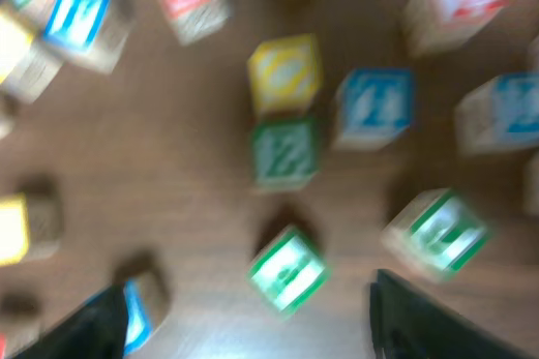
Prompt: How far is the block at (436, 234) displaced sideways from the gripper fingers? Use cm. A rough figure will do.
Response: 9 centimeters right.

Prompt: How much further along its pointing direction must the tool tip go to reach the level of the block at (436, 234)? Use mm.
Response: 65 millimeters.

